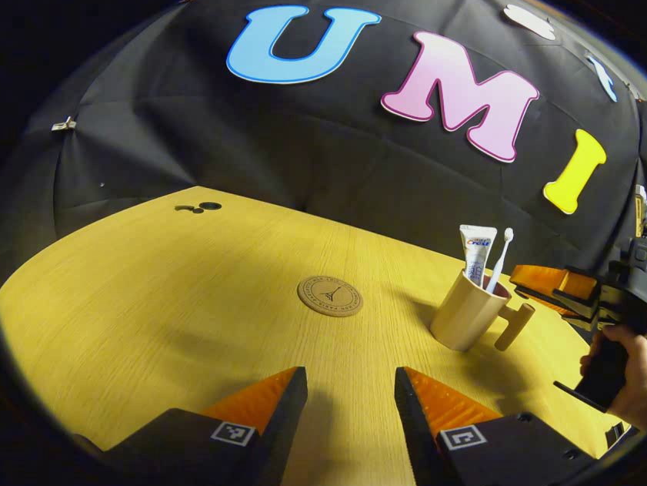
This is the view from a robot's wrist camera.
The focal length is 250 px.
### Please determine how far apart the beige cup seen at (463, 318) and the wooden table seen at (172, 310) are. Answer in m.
Around 0.334 metres.

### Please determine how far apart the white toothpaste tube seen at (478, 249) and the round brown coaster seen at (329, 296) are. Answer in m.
Around 0.210 metres.

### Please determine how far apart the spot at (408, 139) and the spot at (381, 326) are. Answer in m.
Around 0.453 metres.

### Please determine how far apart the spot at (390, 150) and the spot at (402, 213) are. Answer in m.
Around 0.186 metres.

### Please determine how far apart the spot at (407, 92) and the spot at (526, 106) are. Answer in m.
Around 0.320 metres.

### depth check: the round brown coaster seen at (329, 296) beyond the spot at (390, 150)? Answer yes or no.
no

